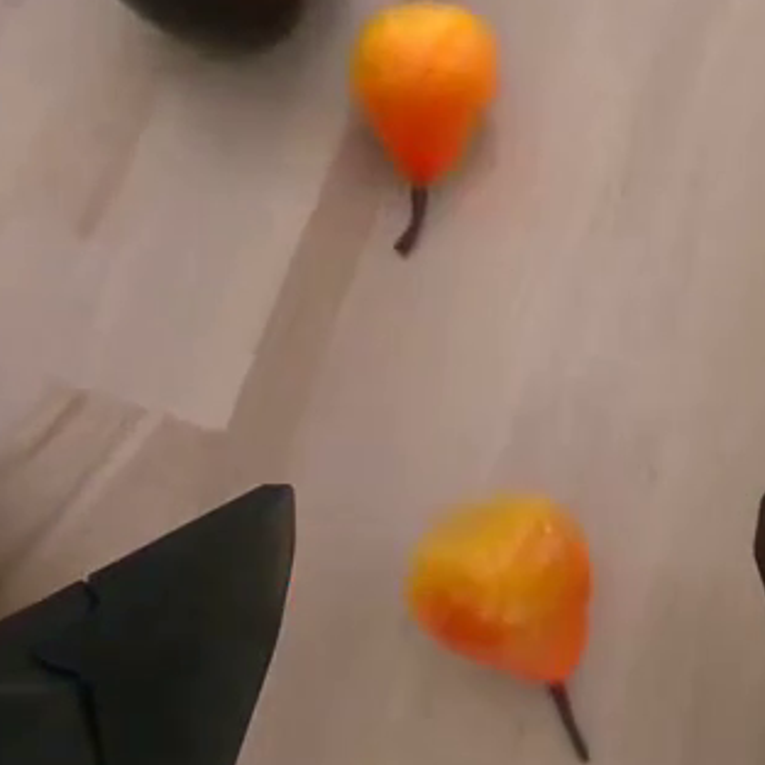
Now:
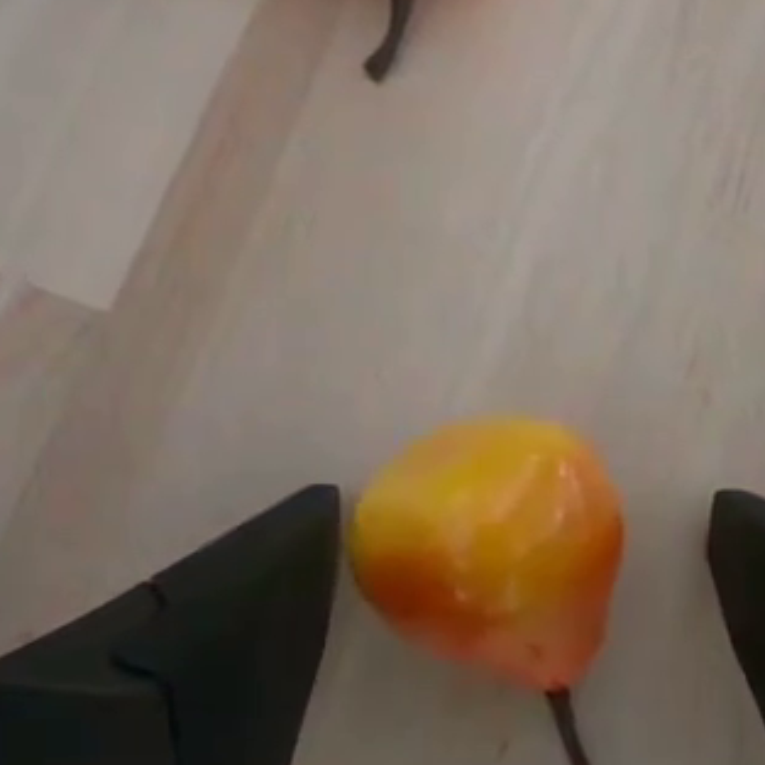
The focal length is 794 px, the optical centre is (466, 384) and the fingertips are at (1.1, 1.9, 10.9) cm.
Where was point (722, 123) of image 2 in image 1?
[657, 268]
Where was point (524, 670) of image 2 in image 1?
[531, 671]
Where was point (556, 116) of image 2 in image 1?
[535, 273]
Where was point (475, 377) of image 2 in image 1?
[487, 466]
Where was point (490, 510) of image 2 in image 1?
[499, 557]
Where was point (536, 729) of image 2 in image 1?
[544, 715]
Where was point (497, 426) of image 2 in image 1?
[501, 499]
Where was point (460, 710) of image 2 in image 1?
[488, 700]
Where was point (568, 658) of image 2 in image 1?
[561, 662]
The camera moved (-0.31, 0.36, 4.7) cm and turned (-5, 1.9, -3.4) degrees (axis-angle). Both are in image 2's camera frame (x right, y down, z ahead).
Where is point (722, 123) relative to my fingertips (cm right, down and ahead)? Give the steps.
In image 1: (657, 268)
Lens distortion: small
Corrected for the turn = (657, 268) rotated by (5, -1.9, 3.4) degrees = (641, 208)
Disparity in y = 208 - 123 = 85 px
Pixels from centre = 208 - 384 = -176 px
Depth = (focal length · move down - pixels from centre · move ahead) / disparity = (794 · 0.36 - (-176) · 4.7) / 85 = (285.84 - (-827.2)) / 85 = 1113.04 / 85 = 13.1 cm
Right of the camera = (x - centre x) · depth / focal length = (722 - 466) · 13.1 / 794 = 4.2 cm
Down from the camera = (y - centre y) · depth / focal length = (123 - 384) · 13.1 / 794 = -4.3 cm
From the fingertips = (right, down, depth) - fingertips = (4.2, -4.3, 13.1) - (1.1, 1.9, 10.9) = (3.1, -6.2, 2.2) cm
Between the fingers? no
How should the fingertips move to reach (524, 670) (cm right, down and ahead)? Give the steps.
In image 1: (531, 671)
Lens distortion: small
Corrected for the turn = (531, 671) rotated by (5, -1.9, 3.4) degrees = (489, 597)
Disparity in y = 597 - 670 = -73 px
Pixels from centre = 597 - 384 = 213 px
Depth = (focal length · move down - pixels from centre · move ahead) / disparity = (794 · 0.36 - 213 · 4.7) / (-73) = (285.84 - 1001.1) / (-73) = -715.26 / (-73) = 9.8 cm
Right of the camera = (x - centre x) · depth / focal length = (524 - 466) · 9.8 / 794 = 0.7 cm
Down from the camera = (y - centre y) · depth / focal length = (670 - 384) · 9.8 / 794 = 3.5 cm
From the fingertips = (right, down, depth) - fingertips = (0.7, 3.5, 9.8) - (1.1, 1.9, 10.9) = (-0.4, 1.6, -1.1) cm
Between the fingers? maybe
